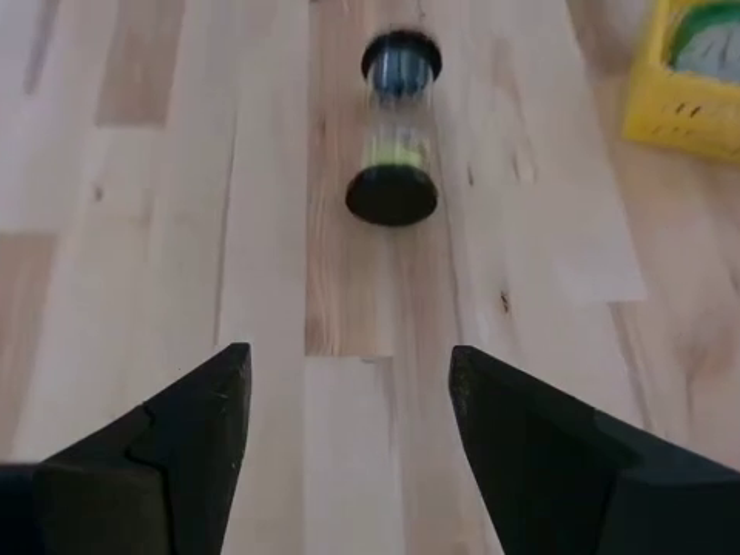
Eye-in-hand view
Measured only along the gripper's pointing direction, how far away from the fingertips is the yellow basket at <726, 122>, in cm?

16.8 centimetres

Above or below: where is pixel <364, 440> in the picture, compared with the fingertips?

Below

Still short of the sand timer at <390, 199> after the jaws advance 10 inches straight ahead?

No

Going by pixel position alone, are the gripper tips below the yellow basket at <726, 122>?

Yes

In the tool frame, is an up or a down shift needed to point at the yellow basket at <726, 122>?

Up

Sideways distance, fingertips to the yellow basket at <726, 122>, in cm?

20.2 centimetres right

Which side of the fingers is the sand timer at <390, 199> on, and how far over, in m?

0.033 metres right

